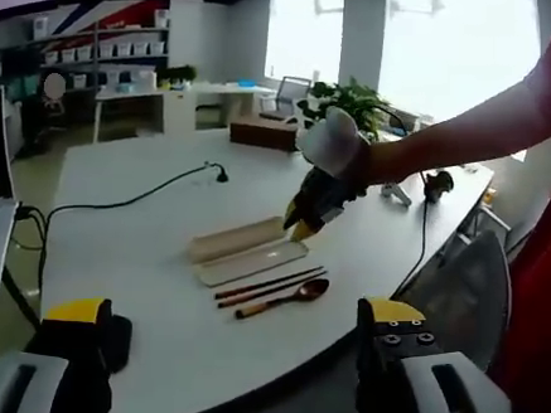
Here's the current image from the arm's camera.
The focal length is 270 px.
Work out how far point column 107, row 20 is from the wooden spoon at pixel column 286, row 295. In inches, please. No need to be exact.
About 238 in
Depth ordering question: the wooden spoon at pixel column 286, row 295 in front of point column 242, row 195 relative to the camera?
Yes
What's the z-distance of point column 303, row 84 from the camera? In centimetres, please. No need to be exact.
About 325 cm
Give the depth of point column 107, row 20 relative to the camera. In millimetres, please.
About 3629 mm
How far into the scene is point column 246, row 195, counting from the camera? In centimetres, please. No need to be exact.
About 77 cm
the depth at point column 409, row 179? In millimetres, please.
About 1061 mm
